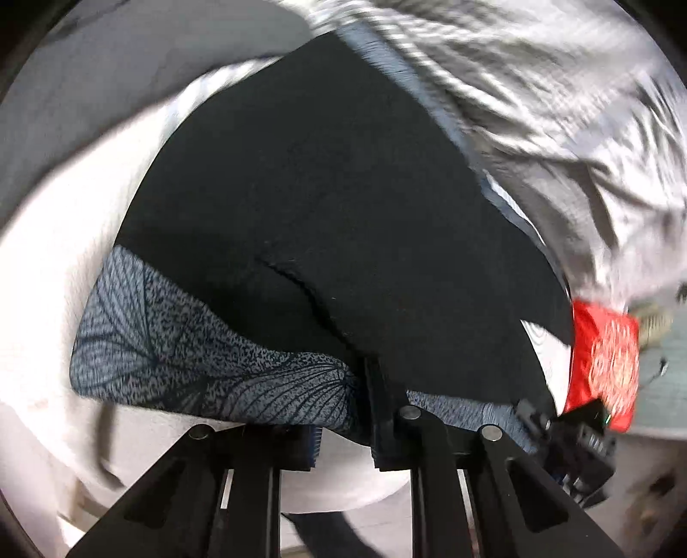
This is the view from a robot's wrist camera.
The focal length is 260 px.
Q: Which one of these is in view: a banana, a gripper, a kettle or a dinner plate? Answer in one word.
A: Gripper
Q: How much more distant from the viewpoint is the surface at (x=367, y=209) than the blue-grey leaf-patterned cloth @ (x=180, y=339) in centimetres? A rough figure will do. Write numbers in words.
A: six centimetres
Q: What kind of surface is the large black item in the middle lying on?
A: A soft-looking white surface
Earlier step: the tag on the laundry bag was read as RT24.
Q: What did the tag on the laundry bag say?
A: The tag on the laundry bag said RT24.
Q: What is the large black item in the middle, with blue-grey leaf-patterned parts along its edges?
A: A folded piece of fabric, perhaps clothing
